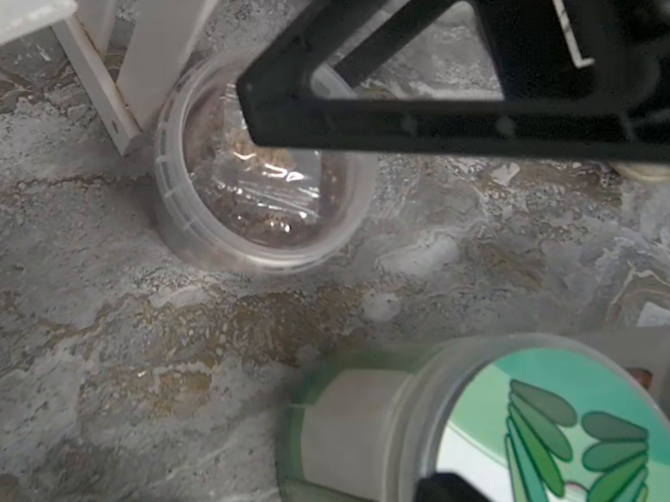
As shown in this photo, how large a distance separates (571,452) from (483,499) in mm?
85

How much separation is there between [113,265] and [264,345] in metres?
0.066

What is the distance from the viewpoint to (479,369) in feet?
0.553

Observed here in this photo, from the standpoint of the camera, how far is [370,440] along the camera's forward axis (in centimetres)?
17.4

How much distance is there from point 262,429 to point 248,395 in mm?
13

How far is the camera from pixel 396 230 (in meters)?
0.270

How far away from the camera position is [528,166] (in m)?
0.310

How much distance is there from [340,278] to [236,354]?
0.178 ft

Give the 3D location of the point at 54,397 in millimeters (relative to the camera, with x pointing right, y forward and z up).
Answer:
(-98, 191, -50)

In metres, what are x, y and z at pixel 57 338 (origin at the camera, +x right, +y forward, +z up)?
(-0.099, 0.195, -0.031)

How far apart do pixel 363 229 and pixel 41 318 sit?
0.139 meters

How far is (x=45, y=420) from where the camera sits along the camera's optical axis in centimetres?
18.9

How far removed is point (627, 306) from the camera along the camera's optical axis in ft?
1.044

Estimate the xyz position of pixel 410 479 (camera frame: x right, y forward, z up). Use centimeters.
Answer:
(1.5, 15.8, -5.1)

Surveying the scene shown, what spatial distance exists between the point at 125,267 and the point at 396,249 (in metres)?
0.118

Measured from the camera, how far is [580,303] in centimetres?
30.6

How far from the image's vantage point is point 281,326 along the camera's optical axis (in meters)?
0.237

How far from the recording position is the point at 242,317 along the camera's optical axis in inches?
9.06
